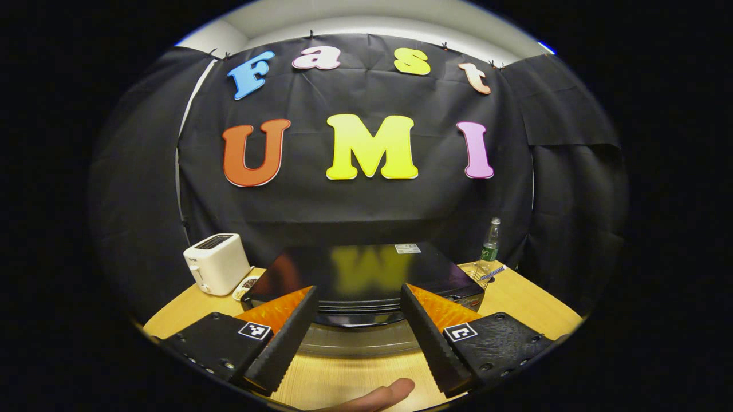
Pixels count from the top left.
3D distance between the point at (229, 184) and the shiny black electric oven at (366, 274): 65.0 centimeters
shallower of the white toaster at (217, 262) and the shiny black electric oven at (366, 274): the shiny black electric oven
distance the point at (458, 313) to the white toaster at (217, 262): 50.4 centimeters
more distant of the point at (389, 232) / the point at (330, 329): the point at (389, 232)
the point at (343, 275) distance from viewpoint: 23.9 centimeters
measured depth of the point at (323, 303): 17.4 centimeters
